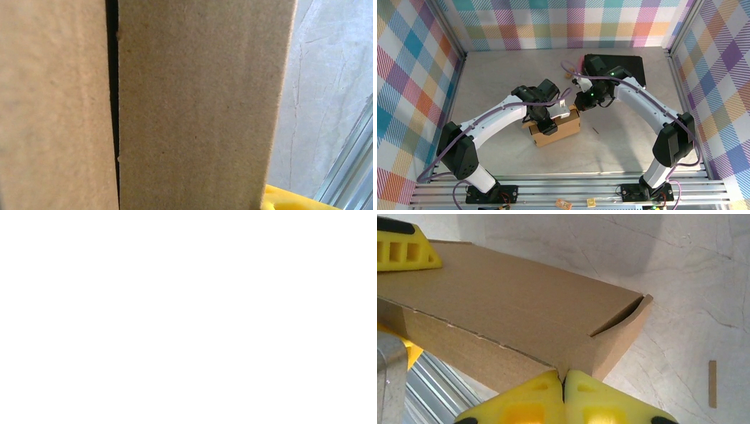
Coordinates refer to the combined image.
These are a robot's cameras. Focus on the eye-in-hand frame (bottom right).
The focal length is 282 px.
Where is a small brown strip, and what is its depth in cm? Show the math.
Location: (713, 383)
Edge pixels: (712, 360), (712, 407)
Span in pixels = 407 - 360 = 47 px
Real span ~ 4.0 cm
Distance from the camera = focal length * real span / span in pixels = 282 * 4.0 / 47 = 24.0 cm
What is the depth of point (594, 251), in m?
0.263
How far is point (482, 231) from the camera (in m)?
0.311
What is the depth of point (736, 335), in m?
0.222
